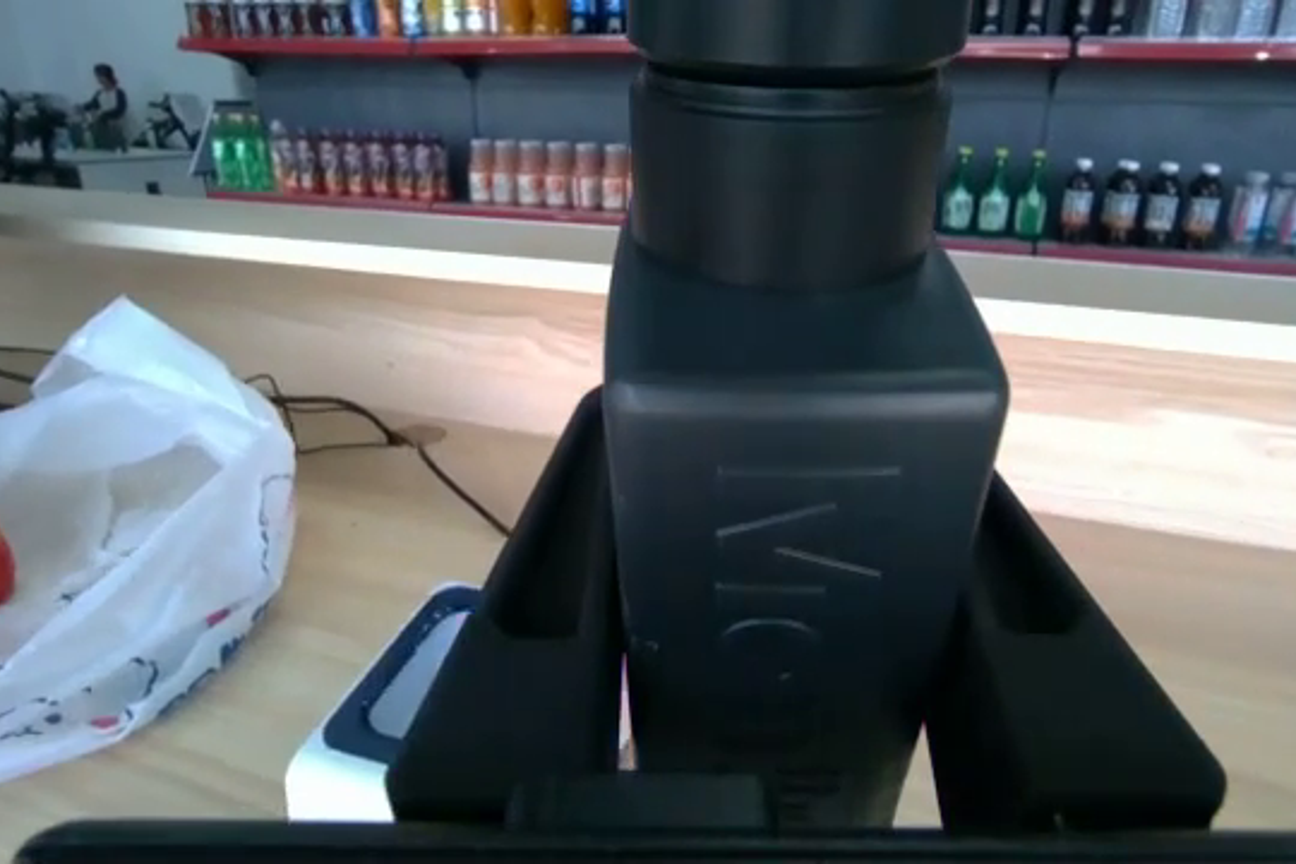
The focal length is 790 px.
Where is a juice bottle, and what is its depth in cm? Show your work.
Pixel: (1203, 205)
Edges: (1197, 250), (1207, 164)
Size in pixels = √((1207 - 1197)² + (250 - 164)²) = 87 px
Physical size ≈ 17.0 cm
Depth = focal length × physical size / size in pixels = 790 × 17.0 / 87 = 154.4 cm
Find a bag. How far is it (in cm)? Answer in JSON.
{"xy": [133, 471], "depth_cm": 52.4}
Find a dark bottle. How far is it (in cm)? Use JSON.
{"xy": [1124, 190], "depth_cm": 159.8}
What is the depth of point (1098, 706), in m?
0.071
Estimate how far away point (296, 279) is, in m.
0.650
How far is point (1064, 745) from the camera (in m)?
0.068
